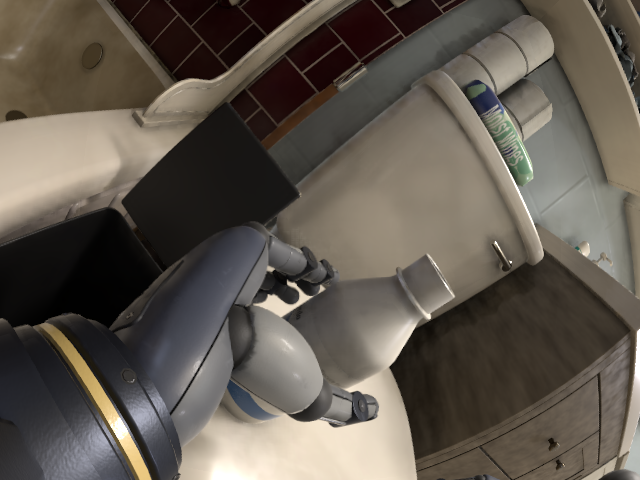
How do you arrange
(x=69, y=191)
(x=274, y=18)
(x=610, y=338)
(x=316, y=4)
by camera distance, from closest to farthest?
(x=69, y=191) → (x=610, y=338) → (x=316, y=4) → (x=274, y=18)

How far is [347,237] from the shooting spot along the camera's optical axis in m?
0.529

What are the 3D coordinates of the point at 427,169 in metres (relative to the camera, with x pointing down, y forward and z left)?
(-0.115, 0.469, -0.175)

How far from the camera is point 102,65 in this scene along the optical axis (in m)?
0.532

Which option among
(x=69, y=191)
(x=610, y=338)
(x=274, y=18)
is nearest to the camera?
(x=69, y=191)

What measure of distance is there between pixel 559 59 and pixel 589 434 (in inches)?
34.67

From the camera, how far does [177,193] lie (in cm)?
33.0

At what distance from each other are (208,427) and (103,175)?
0.307 meters

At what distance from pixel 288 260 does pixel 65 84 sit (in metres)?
0.860

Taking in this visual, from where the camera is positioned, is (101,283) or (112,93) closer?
(101,283)

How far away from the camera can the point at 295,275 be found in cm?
17.9

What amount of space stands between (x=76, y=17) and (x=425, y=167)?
953 millimetres

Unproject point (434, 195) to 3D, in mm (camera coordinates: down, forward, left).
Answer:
(-74, 484, -191)

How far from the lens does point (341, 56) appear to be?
0.566 metres

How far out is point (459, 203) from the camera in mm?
484

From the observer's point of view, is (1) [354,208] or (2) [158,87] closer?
(1) [354,208]

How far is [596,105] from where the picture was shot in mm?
464

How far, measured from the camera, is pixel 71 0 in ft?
1.480

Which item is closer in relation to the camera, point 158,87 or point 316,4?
point 316,4

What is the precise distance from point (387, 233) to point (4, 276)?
1.812 ft

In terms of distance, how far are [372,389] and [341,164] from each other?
35.1 centimetres

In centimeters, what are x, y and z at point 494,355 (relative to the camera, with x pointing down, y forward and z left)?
(21.8, 48.6, -32.9)

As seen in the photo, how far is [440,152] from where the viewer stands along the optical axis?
45.6 cm
